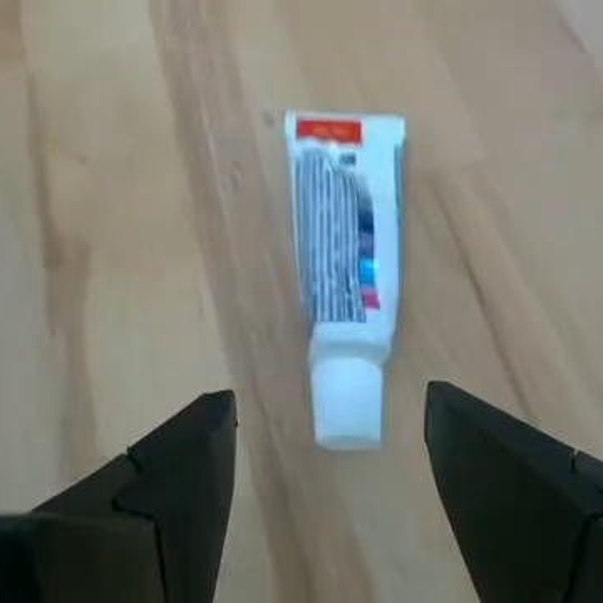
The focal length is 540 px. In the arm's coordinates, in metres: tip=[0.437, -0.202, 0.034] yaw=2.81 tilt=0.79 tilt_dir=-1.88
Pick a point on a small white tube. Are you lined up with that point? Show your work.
Small white tube: pixel (340, 267)
Where the gripper would land if it went straight down: (323, 422)
Error right in the picture ≈ 0.007 m
Error up in the picture ≈ 0.039 m
Picture right, in the arm's axes = (cos(yaw), sin(yaw)) = (cos(2.81), sin(2.81)) = (-0.946, 0.326)
Picture up, in the arm's axes = (-sin(yaw), cos(yaw)) = (-0.326, -0.946)
Move = error right × picture right + error up × picture up = 0.007 × (-0.946, 0.326) + 0.039 × (-0.326, -0.946) = (-0.019, -0.035) m
Goal = tip + move = (0.437, -0.202) + (-0.019, -0.035) = (0.418, -0.237) m
Distance to move = √((-0.019)² + (-0.035)²) = 0.040 m
Lined up (within 0.02 m)? 0.040 ≥ 0.02, so no
